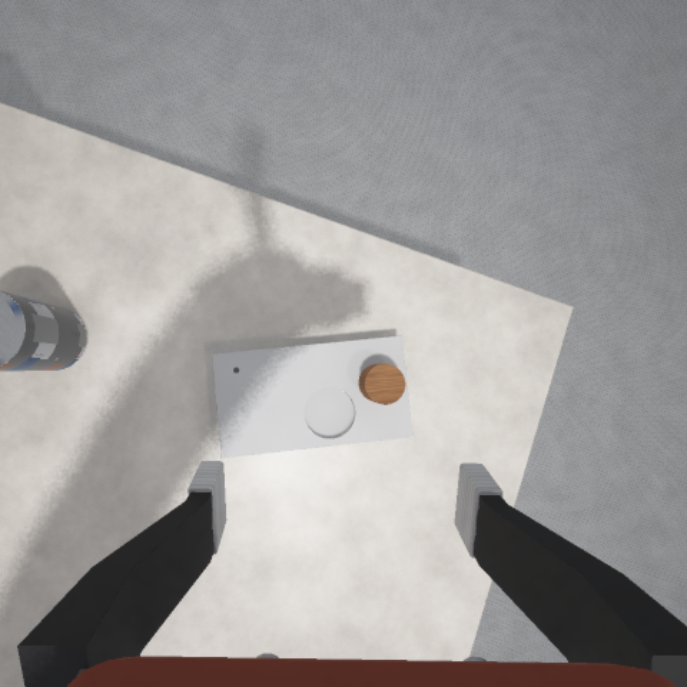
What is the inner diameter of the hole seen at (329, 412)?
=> ~5.2 centimetres
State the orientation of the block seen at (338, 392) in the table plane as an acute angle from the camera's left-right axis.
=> ~6 deg
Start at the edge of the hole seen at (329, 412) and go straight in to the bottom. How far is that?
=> ~0.8 centimetres
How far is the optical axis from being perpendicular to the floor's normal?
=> ~81 deg
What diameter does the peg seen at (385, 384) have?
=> ~3.8 centimetres
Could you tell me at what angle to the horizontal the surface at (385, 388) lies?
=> ~0 deg
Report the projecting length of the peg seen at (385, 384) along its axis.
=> ~3.4 centimetres
